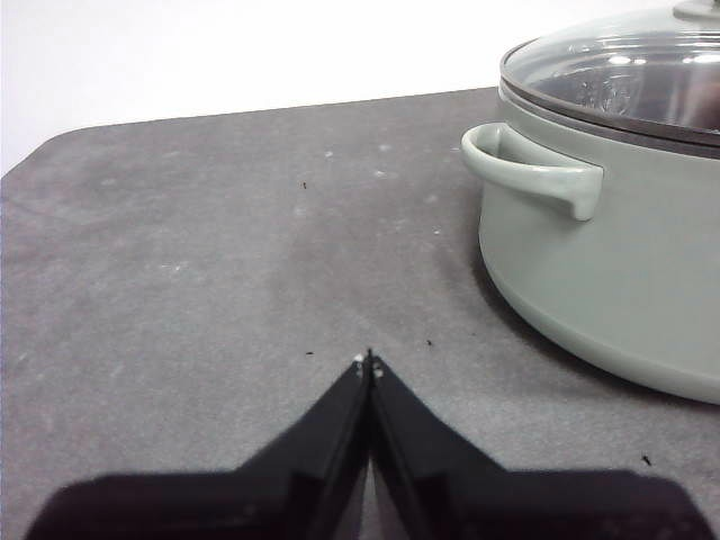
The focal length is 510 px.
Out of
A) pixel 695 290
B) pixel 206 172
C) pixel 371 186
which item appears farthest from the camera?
pixel 206 172

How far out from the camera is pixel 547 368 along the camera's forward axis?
28.4cm

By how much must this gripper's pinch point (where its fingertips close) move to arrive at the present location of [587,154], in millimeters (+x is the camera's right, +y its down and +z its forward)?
(92, -76, 83)

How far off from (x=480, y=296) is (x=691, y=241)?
0.500 ft

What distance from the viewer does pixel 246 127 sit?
688 mm

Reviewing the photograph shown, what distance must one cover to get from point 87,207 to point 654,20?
19.86 inches

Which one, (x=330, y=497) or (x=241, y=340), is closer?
(x=330, y=497)

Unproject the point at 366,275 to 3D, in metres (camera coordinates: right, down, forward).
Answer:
(-0.001, 0.003, 0.372)

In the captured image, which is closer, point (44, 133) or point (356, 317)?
point (356, 317)

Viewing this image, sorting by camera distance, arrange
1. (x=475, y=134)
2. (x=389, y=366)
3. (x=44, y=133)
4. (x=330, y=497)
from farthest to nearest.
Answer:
(x=44, y=133), (x=389, y=366), (x=475, y=134), (x=330, y=497)

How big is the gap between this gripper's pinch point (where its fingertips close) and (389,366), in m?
0.16

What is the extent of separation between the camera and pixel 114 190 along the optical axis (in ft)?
1.76

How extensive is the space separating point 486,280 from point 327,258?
12.1 cm

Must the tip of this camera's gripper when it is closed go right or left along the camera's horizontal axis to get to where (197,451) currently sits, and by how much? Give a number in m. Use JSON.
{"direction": "left", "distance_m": 0.084}

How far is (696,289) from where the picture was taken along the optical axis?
21.0cm

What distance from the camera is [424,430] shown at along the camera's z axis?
9.2 cm

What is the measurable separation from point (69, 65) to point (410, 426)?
2.596 feet

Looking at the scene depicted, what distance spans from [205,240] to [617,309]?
1.063ft

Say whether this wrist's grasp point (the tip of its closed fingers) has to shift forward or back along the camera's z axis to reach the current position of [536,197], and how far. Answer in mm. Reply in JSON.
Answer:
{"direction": "forward", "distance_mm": 111}

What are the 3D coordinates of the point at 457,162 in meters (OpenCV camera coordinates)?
(0.094, -0.114, 0.537)

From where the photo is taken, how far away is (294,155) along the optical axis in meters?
0.58

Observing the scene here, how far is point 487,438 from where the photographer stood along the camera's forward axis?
0.818ft

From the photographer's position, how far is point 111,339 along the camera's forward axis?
33.0 centimetres

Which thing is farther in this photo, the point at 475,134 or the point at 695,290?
the point at 475,134

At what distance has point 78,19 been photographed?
26.28 inches

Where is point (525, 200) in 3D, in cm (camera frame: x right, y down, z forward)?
(7.7, -3.4, 25.1)

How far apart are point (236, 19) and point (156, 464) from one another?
620mm
